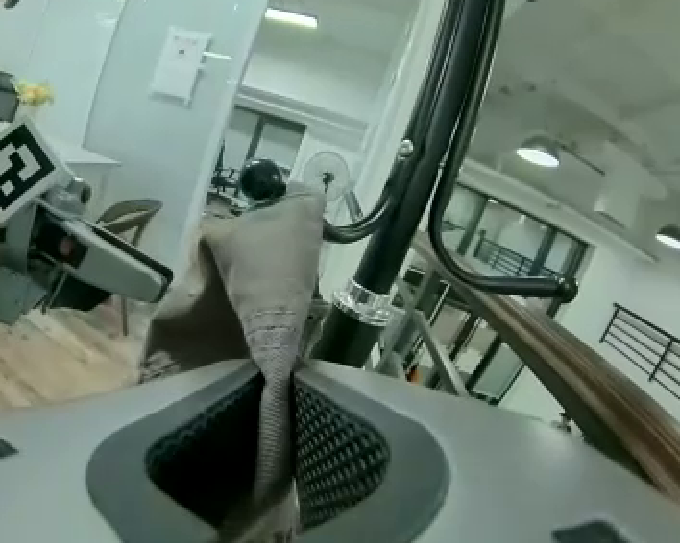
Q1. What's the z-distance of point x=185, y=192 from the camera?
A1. I'd estimate 1.62 m.

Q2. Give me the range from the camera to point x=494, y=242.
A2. Point x=494, y=242 sits about 5.17 m away.

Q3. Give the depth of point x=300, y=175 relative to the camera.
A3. Close to 4.35 m.

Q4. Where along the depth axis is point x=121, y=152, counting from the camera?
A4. 1.50 m.

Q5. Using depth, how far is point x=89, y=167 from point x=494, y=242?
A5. Best guess: 5.78 m.

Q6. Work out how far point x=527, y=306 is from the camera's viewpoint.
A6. I'd estimate 0.52 m.

